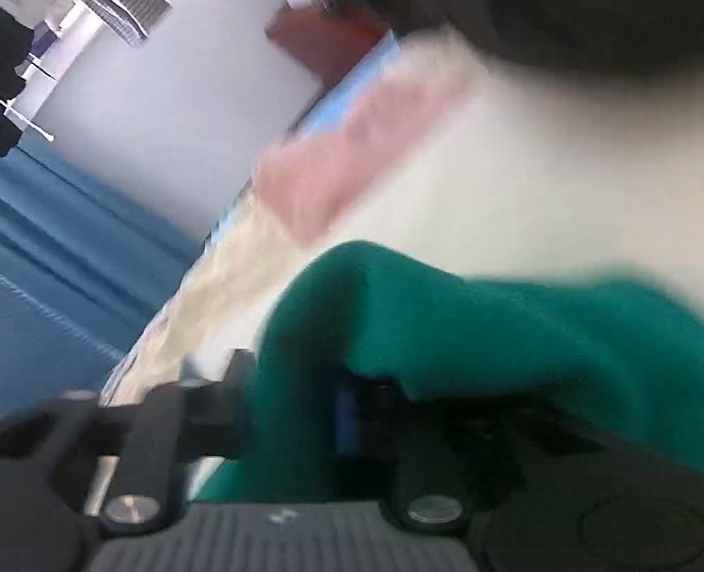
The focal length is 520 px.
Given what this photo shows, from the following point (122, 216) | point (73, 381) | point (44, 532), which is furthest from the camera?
point (122, 216)

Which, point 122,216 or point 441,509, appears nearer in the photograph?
point 441,509

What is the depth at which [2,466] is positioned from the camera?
5.7cm

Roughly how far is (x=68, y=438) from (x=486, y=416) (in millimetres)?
71

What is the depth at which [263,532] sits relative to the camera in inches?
2.18

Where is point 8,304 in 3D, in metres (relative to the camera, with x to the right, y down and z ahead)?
(-0.781, 0.056, 0.992)

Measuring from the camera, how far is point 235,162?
2.15 meters

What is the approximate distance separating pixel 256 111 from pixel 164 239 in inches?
27.10

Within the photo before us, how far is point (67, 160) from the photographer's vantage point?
5.639 feet

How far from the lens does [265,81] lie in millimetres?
2105

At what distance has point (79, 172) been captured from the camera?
1752 mm

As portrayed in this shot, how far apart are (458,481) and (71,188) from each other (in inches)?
80.11

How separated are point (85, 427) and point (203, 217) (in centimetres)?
219.0

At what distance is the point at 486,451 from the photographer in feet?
0.26

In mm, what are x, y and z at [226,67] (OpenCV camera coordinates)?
(-522, -930, 2008)

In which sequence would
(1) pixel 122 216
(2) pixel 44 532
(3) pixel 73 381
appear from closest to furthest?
1. (2) pixel 44 532
2. (3) pixel 73 381
3. (1) pixel 122 216

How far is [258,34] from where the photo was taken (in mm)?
2032

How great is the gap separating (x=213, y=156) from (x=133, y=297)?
697mm

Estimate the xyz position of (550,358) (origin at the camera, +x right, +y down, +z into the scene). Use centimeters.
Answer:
(3.5, 1.3, 8.6)

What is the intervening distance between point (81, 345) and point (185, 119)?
124.1 centimetres

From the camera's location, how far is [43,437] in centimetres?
7.4

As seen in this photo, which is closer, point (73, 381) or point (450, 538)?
point (450, 538)
